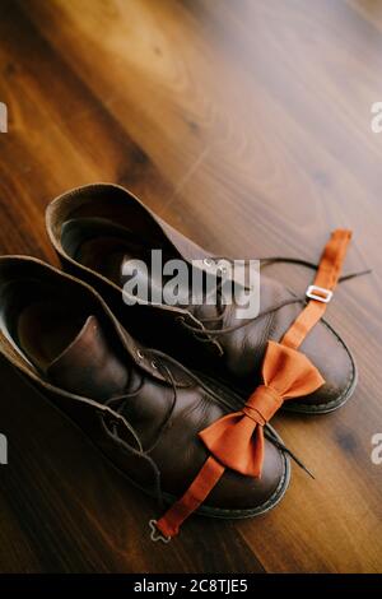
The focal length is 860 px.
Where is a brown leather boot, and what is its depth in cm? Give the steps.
Pixel: (190, 326)
Endpoints: (50, 207), (348, 398)
Size in the image = √((348 - 50)² + (398 - 207)²) = 354 px
Physical size ≈ 29.3 cm
Depth = focal length · physical size / size in the image = 860 · 29.3 / 354 = 71.2 cm
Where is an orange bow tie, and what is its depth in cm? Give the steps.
Pixel: (260, 409)
Endpoints: (220, 463), (302, 353)
Size in the image = √((302 - 220)² + (463 - 353)²) = 137 px
Physical size ≈ 10.9 cm
Depth = focal length · physical size / size in the image = 860 · 10.9 / 137 = 68.4 cm
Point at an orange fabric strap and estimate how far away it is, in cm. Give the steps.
Pixel: (266, 398)
Endpoints: (169, 538), (350, 232)
Size in the image = √((350 - 169)² + (538 - 232)²) = 356 px
Physical size ≈ 28.4 cm
Depth = focal length · physical size / size in the image = 860 · 28.4 / 356 = 68.6 cm
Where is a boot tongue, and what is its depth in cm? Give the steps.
Pixel: (91, 365)
Endpoints: (68, 346), (121, 393)
Size in the image = √((121 - 68)² + (393 - 346)²) = 71 px
Physical size ≈ 5.4 cm
Depth = focal length · physical size / size in the image = 860 · 5.4 / 71 = 65.4 cm
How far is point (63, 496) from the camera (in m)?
0.716
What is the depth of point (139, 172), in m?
0.827
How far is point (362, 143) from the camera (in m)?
0.827
